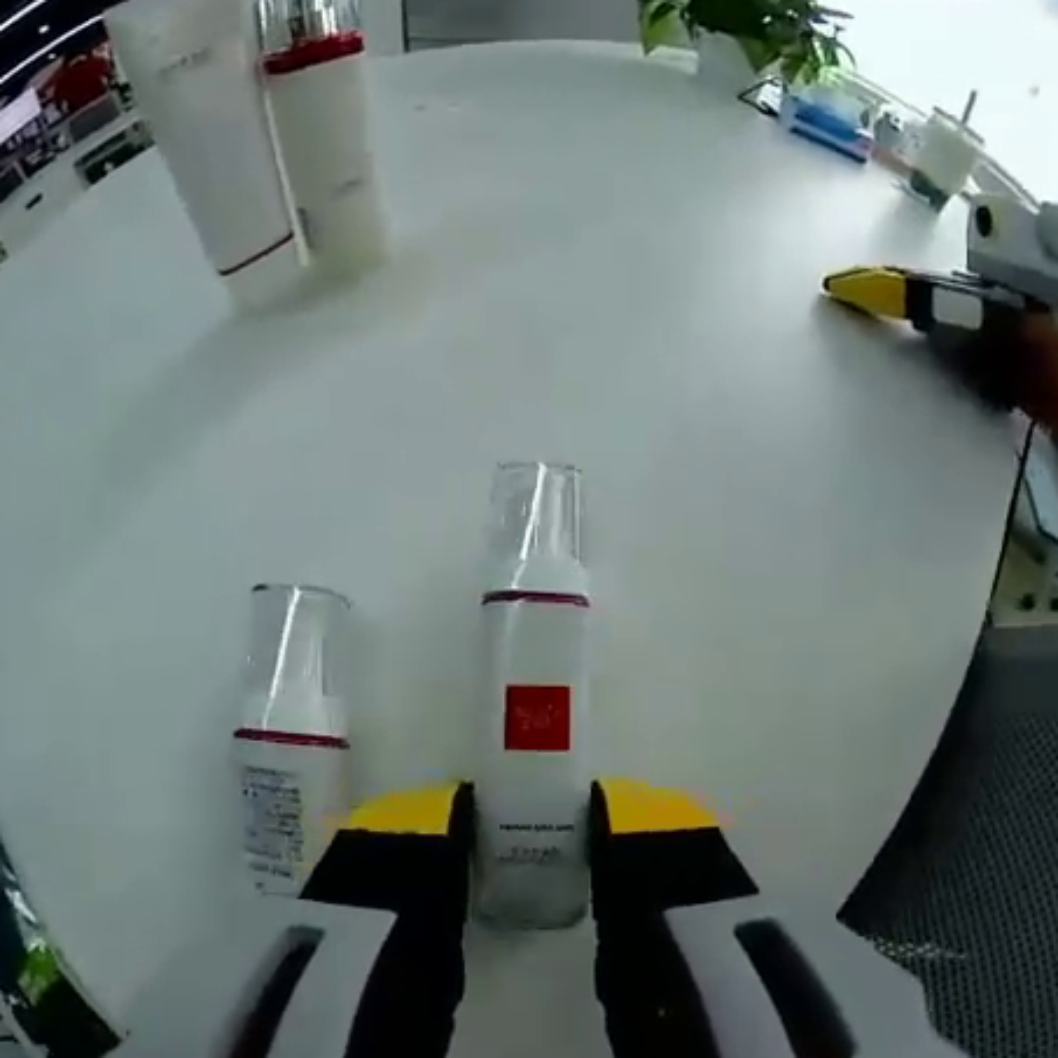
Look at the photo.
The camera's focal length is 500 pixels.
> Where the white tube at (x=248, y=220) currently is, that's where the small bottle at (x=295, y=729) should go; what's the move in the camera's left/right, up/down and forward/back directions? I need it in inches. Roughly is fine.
3 in left, 7 in up and 2 in forward
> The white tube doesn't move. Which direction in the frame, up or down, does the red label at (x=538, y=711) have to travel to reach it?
up
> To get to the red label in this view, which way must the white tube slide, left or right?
right
